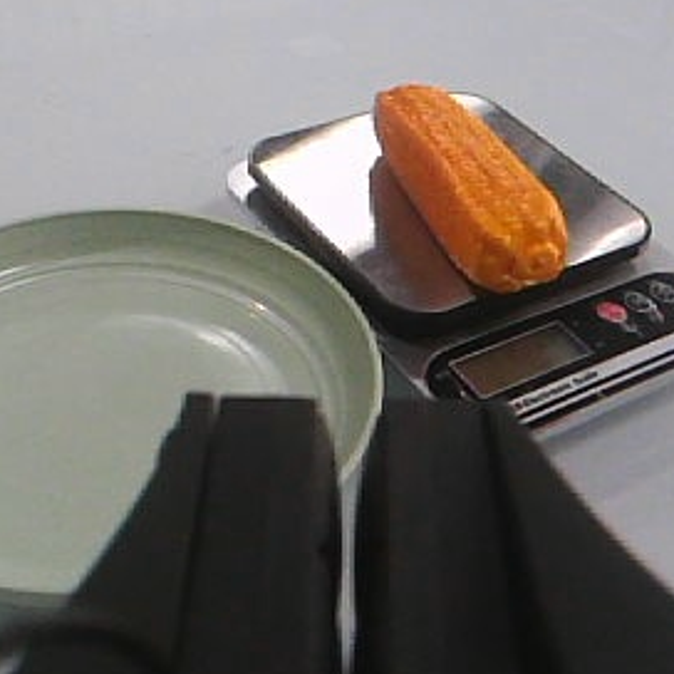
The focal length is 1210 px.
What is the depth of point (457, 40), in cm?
74.8
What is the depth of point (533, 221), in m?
0.452
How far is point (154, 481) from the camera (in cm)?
9.7
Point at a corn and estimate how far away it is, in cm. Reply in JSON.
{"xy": [489, 211], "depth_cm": 45.5}
